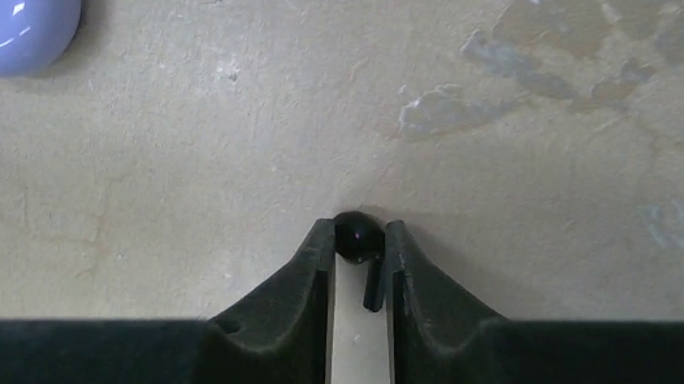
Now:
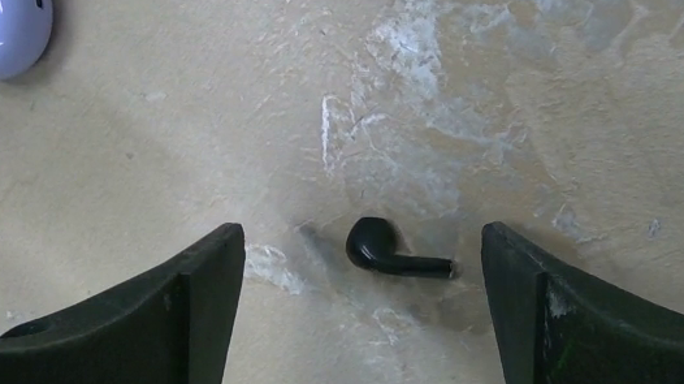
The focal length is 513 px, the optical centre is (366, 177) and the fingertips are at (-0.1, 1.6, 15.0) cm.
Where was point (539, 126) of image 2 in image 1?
out of view
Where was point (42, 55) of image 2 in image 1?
[79, 22]
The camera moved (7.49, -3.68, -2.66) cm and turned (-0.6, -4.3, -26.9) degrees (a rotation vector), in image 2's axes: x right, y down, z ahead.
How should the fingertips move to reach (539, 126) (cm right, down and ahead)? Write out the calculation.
Match in image 1: out of view, so can't triangulate
Depth by eye ≈ 14.8 cm
Right of the camera = (x - centre x) × depth / focal length = (539 - 366) × 14.8 / 513 = 5.0 cm
Down from the camera = (y - centre y) × depth / focal length = (126 - 177) × 14.8 / 513 = -1.5 cm
Offset = (right, down, depth) - fingertips = (5.0, -1.5, 14.8) - (-0.1, 1.6, 15.0) = (5.1, -3.1, -0.2) cm
Would closing now pinch that exact spot? no
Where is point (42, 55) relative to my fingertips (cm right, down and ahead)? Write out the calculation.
Match in image 1: (79, 22)
Lens distortion: small
Corrected for the turn = (79, 22) rotated by (0.6, 4.3, 26.9) degrees = (223, -80)
Parallax in x = 223 - 42 = 181 px
Pixels from centre = 223 - 366 = -143 px
Depth = (focal length × move right - pixels from centre × move ahead) / parallax = (513 × 7.49 - (-143) × (-2.66)) / 181 = (3842.37 - 380.38) / 181 = 3461.99 / 181 = 19.1 cm
Right of the camera ≈ -12.3 cm
Down from the camera ≈ -4.6 cm
Offset = (right, down, depth) - fingertips = (-12.3, -4.6, 19.1) - (-0.1, 1.6, 15.0) = (-12.2, -6.2, 4.1) cm
Would closing now pinch that exact spot? no
